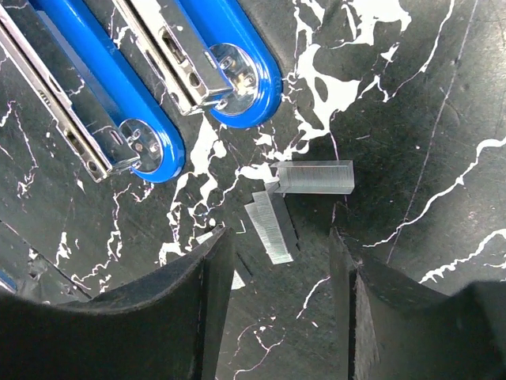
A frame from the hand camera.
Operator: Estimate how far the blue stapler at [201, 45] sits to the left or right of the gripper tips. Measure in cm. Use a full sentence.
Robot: The lateral offset of the blue stapler at [201, 45] from the gripper fingertips is 2.6 cm to the left.
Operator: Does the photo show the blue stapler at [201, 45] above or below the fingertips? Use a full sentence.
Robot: In the photo, the blue stapler at [201, 45] is above the fingertips.
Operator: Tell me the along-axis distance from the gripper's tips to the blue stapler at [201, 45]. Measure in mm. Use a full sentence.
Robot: The blue stapler at [201, 45] lies ahead of the gripper tips, along the gripper axis, by 36 mm.
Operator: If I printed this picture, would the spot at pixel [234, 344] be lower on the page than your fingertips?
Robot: Yes.
